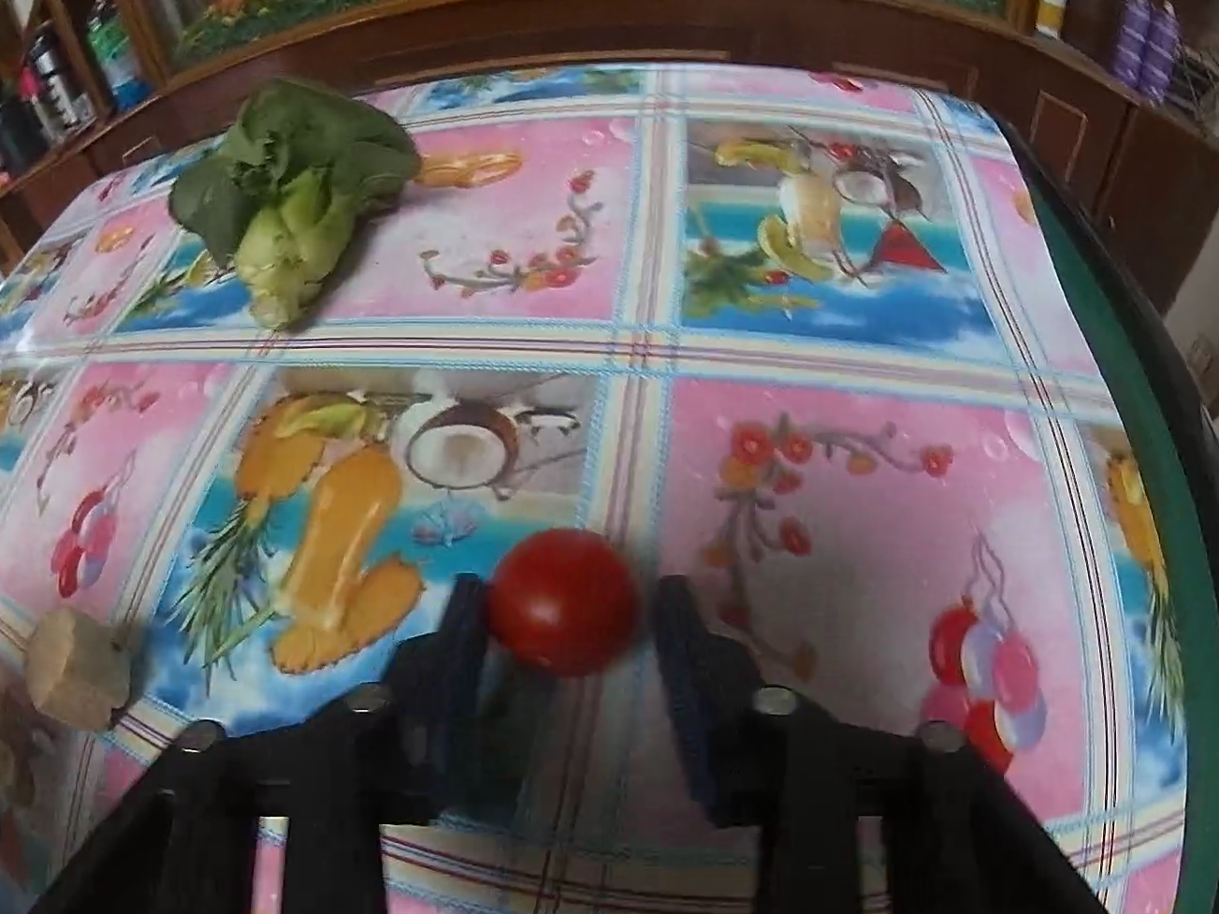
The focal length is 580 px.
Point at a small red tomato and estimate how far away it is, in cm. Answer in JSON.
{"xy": [561, 600], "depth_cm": 10.5}
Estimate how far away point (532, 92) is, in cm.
25.8
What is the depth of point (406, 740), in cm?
7.0
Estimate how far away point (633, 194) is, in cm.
21.8
